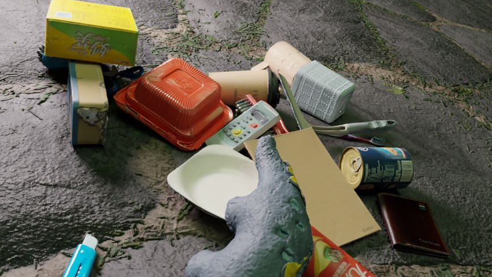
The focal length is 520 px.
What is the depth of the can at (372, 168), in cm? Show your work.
Edge pixels: (339, 168), (413, 168)
Actual size ~ 13.1 cm
Size in pixels = 413 - 339 = 74 px
Distance from the camera = focal length * actual size / size in pixels = 520 * 13.1 / 74 = 92.1 cm
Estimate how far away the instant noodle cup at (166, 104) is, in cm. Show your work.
Edge pixels: (141, 77), (219, 130)
Actual size ~ 17.4 cm
Size in pixels = sqrt((219 - 141)**2 + (130 - 77)**2) = 94 px
Distance from the camera = focal length * actual size / size in pixels = 520 * 17.4 / 94 = 96.3 cm
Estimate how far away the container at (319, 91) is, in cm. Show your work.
Edge pixels: (293, 77), (346, 109)
Actual size ~ 13.3 cm
Size in pixels = sqrt((346 - 293)**2 + (109 - 77)**2) = 62 px
Distance from the camera = focal length * actual size / size in pixels = 520 * 13.3 / 62 = 111.5 cm
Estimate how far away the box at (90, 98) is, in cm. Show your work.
Edge pixels: (86, 62), (90, 144)
Actual size ~ 14.2 cm
Size in pixels = sqrt((90 - 86)**2 + (144 - 62)**2) = 82 px
Distance from the camera = focal length * actual size / size in pixels = 520 * 14.2 / 82 = 90.0 cm
